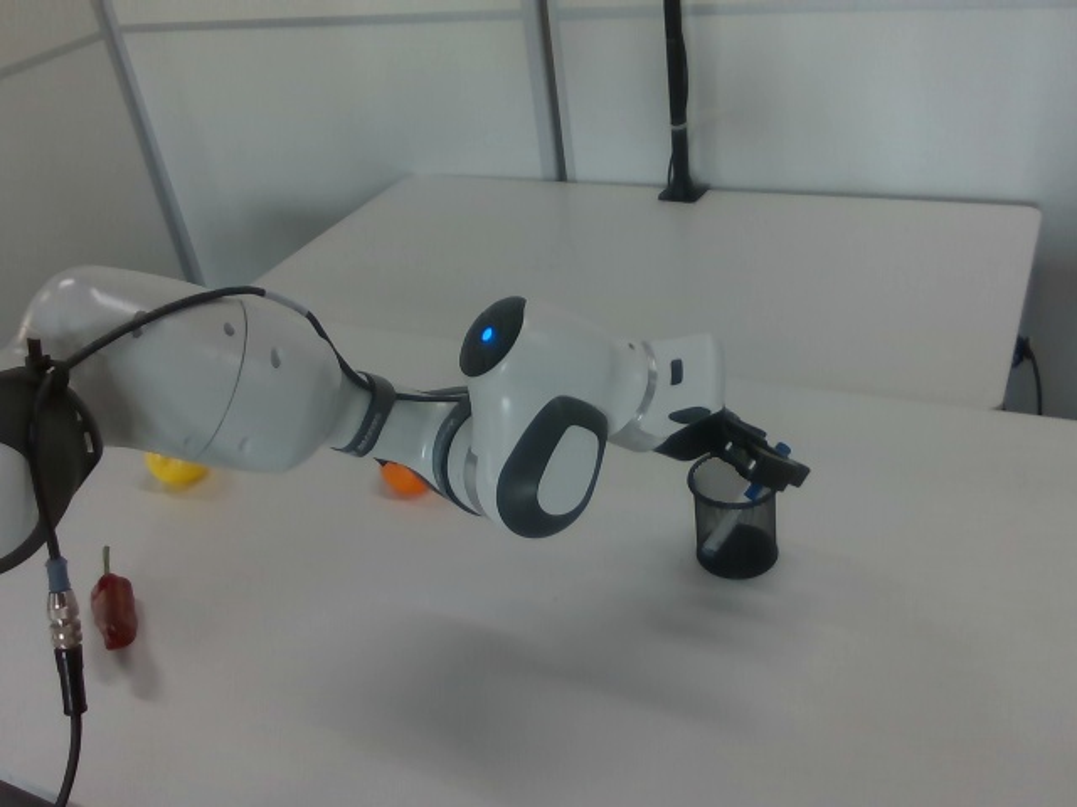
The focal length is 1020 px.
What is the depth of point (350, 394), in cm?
77.7
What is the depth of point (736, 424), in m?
0.896
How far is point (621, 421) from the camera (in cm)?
80.7
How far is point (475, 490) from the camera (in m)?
0.780
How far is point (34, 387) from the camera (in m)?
0.544
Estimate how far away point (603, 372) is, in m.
0.777
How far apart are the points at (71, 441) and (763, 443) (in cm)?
57.2
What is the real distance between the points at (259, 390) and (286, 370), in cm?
2.2
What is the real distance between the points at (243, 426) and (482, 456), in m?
0.205
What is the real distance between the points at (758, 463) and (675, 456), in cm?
6.9
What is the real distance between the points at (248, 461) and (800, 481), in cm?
51.1
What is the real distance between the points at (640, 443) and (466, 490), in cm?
14.9
